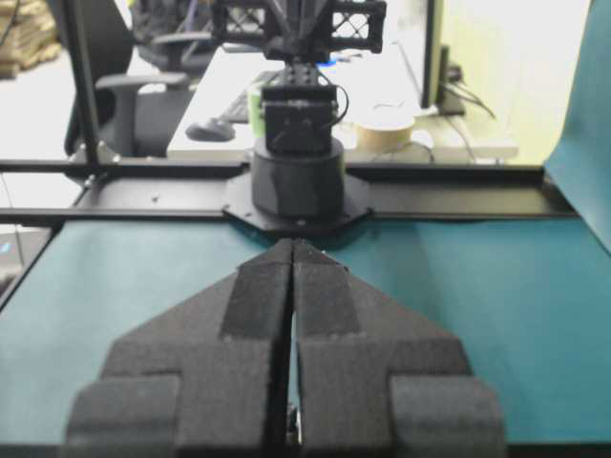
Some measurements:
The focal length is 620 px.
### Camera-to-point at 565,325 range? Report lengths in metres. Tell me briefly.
It's roughly 0.525 m from the lens.

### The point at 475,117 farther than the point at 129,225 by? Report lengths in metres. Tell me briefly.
I'd say 0.480 m.

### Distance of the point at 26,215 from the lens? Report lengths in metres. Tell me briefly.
Estimated at 0.697 m.

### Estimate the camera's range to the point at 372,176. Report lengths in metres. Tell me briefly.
Close to 0.796 m.

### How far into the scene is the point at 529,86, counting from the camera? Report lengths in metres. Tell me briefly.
1.588 m or so.

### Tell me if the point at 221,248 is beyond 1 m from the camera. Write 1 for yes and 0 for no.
0

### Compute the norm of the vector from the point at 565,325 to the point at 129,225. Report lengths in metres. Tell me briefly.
Somewhere around 0.449 m.

